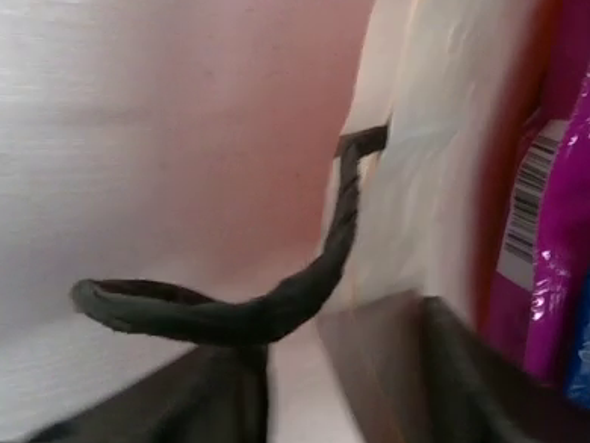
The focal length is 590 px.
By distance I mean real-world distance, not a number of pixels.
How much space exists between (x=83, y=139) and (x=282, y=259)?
73 millimetres

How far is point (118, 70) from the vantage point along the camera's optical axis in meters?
0.152

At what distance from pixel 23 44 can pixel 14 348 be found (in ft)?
0.249

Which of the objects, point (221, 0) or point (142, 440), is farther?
point (221, 0)

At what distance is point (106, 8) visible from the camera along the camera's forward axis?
0.146m

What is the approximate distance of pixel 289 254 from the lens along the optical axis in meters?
0.200

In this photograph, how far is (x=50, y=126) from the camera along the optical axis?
14.8cm

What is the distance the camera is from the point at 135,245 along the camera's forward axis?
0.170 m

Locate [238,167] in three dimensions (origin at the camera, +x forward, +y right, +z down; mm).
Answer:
(179, -16, -16)

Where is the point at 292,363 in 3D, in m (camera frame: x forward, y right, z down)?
(0.216, 0.000, 0.051)

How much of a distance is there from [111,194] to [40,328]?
1.55 inches

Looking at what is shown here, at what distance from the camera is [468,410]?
0.077 metres

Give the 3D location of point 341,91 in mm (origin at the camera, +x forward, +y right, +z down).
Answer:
(189, 15, -42)

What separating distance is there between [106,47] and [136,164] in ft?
0.100

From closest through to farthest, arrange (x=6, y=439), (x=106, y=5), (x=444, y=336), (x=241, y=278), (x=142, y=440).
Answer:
(x=142, y=440), (x=444, y=336), (x=106, y=5), (x=6, y=439), (x=241, y=278)

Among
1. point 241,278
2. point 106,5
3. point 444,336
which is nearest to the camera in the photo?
point 444,336

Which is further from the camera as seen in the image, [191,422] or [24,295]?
[24,295]

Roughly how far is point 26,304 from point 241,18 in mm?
93

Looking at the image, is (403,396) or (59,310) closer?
(403,396)

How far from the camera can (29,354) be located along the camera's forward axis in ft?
0.539

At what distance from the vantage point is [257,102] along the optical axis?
17.5 cm

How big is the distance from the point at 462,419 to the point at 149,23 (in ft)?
0.403

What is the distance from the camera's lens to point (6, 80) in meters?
0.141
